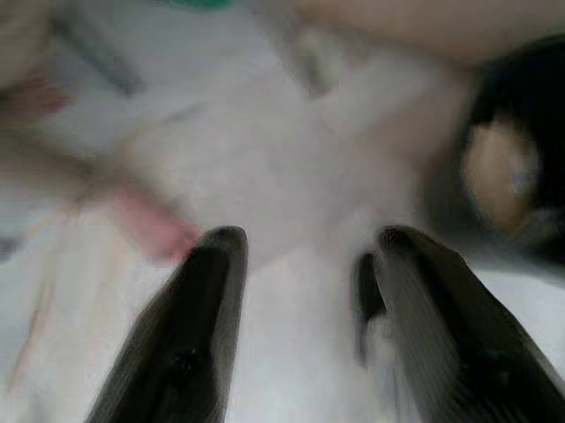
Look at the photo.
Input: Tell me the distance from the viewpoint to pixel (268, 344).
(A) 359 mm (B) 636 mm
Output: B
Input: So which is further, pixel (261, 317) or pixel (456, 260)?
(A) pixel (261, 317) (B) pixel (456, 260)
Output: A
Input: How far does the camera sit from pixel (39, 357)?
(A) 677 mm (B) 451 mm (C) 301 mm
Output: A
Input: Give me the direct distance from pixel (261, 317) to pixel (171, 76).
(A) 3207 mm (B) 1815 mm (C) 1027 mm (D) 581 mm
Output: D
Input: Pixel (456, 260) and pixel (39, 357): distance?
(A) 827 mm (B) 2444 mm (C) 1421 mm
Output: A
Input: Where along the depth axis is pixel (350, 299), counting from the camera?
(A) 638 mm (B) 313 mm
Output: A
